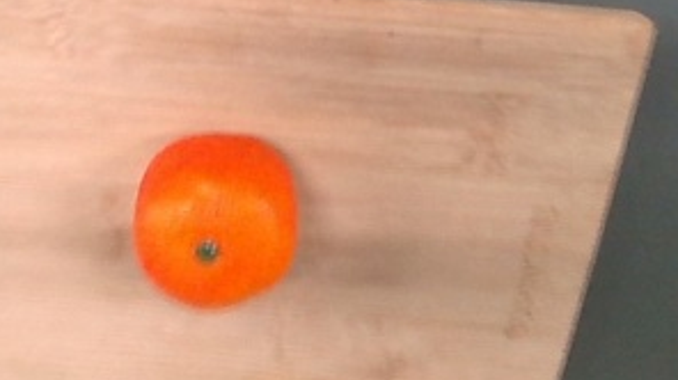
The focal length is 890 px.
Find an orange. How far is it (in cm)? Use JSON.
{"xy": [214, 220], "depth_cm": 33.6}
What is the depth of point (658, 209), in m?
0.40
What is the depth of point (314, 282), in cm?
40.8
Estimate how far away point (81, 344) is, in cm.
43.0
